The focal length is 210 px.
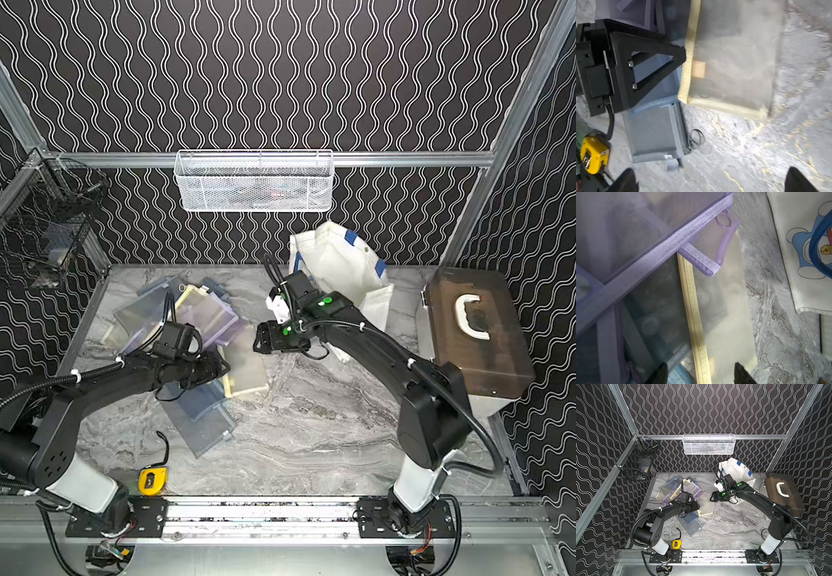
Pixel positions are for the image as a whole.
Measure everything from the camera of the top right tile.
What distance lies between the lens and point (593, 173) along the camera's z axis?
0.42 meters

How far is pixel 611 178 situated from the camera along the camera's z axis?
1.402 feet

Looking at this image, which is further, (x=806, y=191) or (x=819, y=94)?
(x=819, y=94)

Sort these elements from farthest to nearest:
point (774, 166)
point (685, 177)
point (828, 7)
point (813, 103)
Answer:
point (685, 177)
point (774, 166)
point (813, 103)
point (828, 7)

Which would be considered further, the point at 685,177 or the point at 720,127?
the point at 685,177

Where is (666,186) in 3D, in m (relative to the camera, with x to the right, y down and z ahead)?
(-0.058, 0.128, 0.353)

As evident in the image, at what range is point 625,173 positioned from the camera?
3.82 inches

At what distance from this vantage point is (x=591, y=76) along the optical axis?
0.603 feet

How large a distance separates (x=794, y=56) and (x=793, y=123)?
0.232ft

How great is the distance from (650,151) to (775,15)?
0.27 m

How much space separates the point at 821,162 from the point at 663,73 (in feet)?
0.63

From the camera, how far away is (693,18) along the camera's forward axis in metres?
0.28

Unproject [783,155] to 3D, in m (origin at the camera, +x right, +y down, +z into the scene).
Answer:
(0.093, 0.062, 0.250)

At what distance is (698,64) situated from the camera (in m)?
0.28

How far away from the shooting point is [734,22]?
0.819ft

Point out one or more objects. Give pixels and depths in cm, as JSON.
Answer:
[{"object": "blue pouch", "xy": [653, 135], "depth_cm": 33.7}]

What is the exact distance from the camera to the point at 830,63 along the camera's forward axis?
0.21 m

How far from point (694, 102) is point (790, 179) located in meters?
0.20
